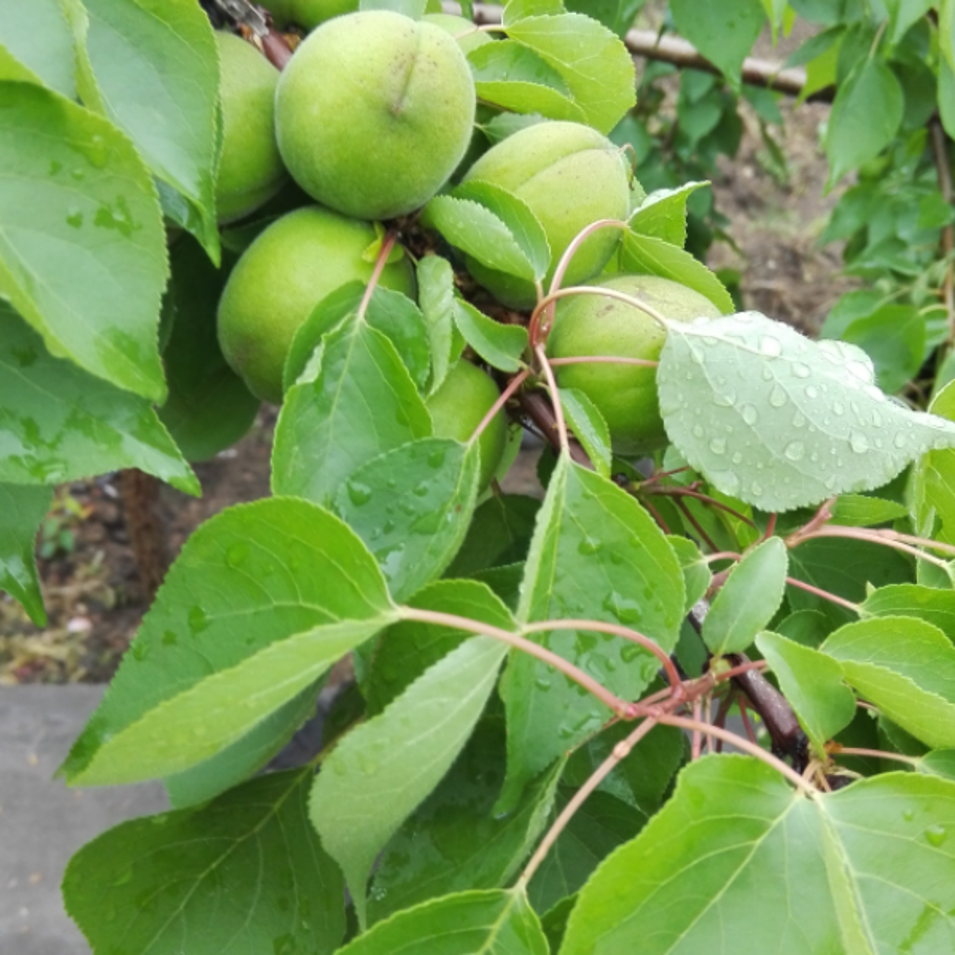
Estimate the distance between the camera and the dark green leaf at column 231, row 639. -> 0.233 m.
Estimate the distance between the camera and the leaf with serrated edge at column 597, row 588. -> 0.258 m.
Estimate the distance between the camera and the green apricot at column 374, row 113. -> 0.275 m.
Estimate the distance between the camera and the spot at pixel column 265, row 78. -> 0.296 m.
